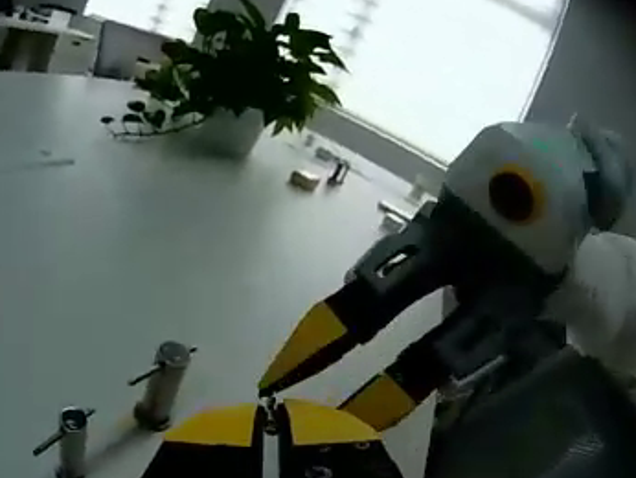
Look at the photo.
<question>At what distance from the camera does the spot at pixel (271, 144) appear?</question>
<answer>Approximately 1.211 metres.</answer>
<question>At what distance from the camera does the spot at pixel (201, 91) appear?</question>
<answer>Approximately 0.740 metres.</answer>
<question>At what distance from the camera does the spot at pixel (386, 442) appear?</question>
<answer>Approximately 0.302 metres.</answer>
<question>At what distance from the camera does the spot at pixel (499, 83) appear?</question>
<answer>Approximately 2.103 metres.</answer>
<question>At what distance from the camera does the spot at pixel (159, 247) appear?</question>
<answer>Approximately 0.400 metres.</answer>
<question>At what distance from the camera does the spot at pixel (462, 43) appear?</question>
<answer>Approximately 2.116 metres.</answer>
